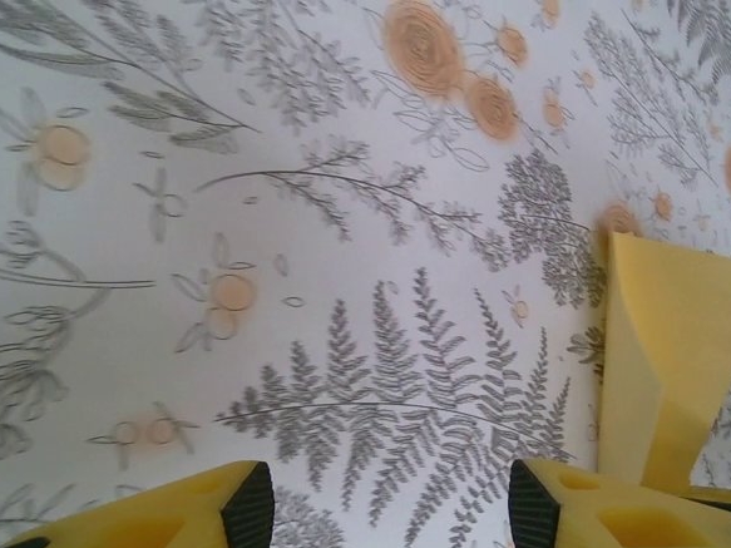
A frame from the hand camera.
<question>what's the side-to-side gap from the fingers to the yellow paper at pixel x=687, y=307
Roughly is fine.</question>
<answer>6 inches right.</answer>
<question>How much approach distance remains between the fingertips and the yellow paper at pixel x=687, y=307? Roughly is fine.</question>
<answer>6 inches.</answer>
